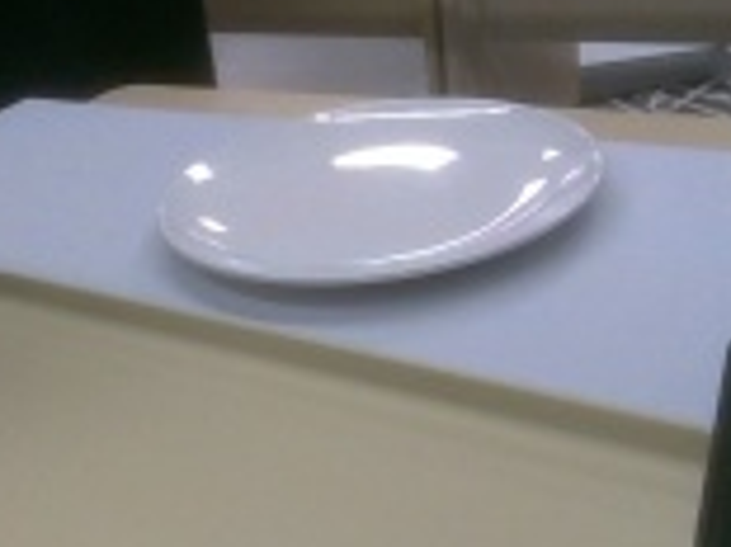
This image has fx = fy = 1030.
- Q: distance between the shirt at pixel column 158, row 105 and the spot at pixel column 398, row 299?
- I can't find the shirt in this picture.
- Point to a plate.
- column 374, row 190
